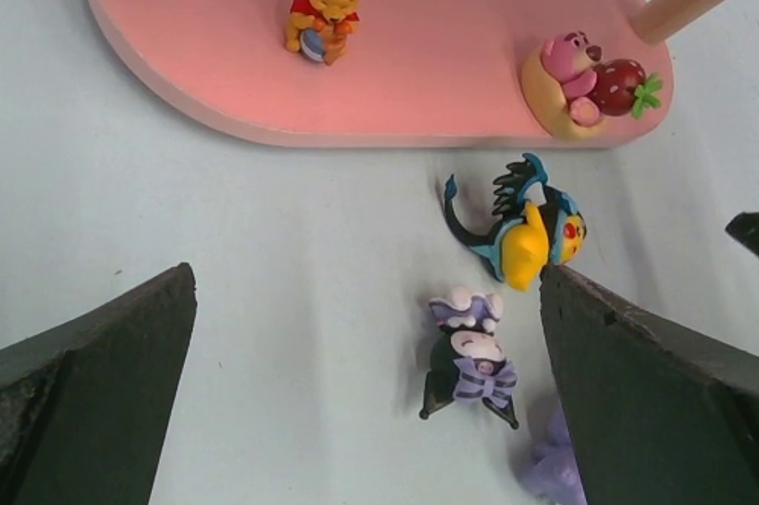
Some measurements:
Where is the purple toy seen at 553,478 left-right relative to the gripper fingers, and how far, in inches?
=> 3.4 in right.
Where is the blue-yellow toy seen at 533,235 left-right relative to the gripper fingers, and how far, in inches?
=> 3.4 in right.
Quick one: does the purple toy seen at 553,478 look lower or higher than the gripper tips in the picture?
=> Lower.
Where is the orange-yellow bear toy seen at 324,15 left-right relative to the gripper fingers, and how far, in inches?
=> 0.7 in left.
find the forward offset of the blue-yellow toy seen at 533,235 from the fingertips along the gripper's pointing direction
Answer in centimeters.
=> ~10.2 cm.
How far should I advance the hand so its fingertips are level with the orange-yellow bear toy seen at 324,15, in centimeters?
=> ~15.2 cm.
